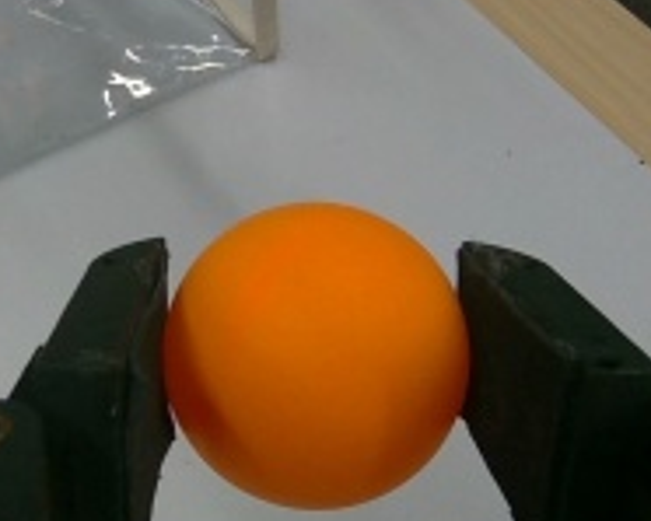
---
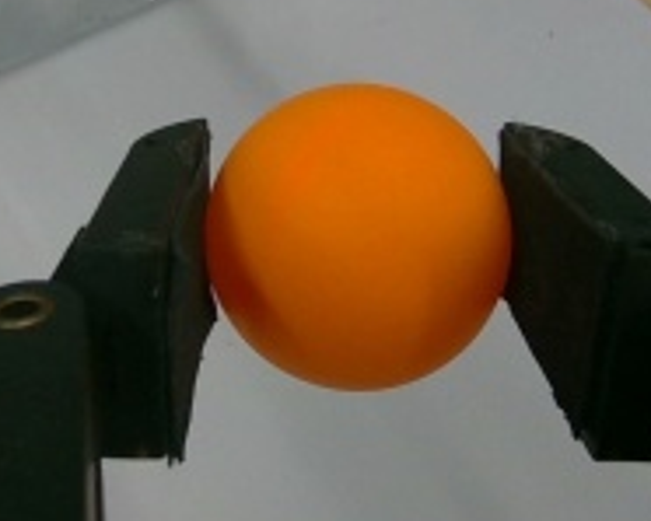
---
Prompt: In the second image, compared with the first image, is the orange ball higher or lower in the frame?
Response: higher

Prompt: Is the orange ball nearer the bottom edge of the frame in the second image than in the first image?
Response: no

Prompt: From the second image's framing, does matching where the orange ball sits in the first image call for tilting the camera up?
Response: yes

